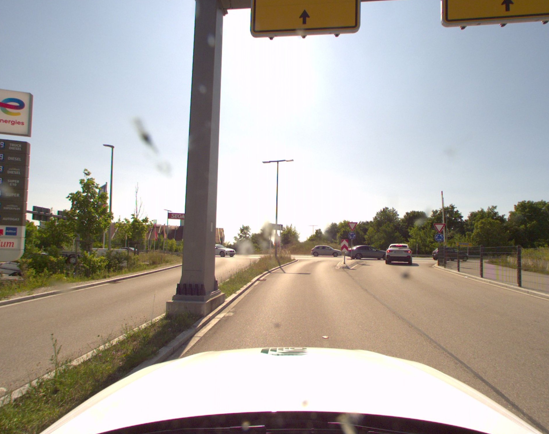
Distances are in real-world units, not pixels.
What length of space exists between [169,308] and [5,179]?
7313mm

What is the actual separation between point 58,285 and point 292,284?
25.4 ft

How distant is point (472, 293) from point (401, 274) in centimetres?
540

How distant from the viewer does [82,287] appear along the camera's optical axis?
897 centimetres

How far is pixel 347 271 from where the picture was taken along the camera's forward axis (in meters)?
14.9

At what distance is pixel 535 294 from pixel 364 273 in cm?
657

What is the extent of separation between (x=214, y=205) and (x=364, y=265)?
14748mm

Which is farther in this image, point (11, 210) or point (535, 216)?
point (535, 216)

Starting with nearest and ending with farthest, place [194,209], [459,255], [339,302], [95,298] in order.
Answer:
[194,209] < [339,302] < [95,298] < [459,255]

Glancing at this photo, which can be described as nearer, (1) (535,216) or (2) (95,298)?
(2) (95,298)

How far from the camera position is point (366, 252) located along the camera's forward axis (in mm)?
28035

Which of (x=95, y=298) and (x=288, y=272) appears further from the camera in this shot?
(x=288, y=272)

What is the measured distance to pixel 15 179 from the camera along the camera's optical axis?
29.9ft

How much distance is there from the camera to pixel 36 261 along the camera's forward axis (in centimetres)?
1144

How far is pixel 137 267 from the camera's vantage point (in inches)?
648

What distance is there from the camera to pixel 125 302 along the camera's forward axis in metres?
6.91

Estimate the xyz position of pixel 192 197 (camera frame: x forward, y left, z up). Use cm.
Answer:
(621, 177, 40)

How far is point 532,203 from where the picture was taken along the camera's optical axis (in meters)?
62.3

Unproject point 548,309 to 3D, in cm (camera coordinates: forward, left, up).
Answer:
(592, -603, -202)

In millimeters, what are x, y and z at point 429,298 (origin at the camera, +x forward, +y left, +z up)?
(7199, -4101, -2141)

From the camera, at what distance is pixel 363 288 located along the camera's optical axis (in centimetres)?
890

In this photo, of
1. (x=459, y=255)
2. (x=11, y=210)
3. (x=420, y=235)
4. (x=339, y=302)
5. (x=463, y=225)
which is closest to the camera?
(x=339, y=302)

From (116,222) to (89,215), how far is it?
16.2 feet
